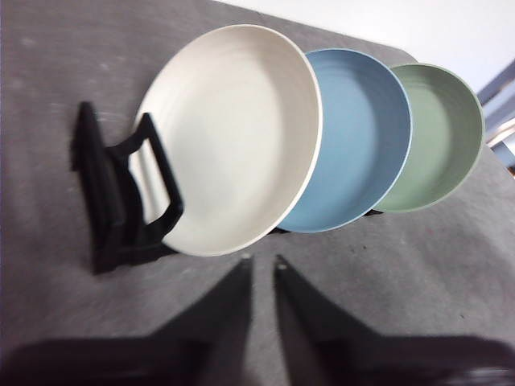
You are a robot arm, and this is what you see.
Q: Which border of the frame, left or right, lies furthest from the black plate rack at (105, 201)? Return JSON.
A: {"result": "right"}
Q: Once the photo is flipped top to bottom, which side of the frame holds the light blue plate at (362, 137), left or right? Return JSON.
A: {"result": "right"}
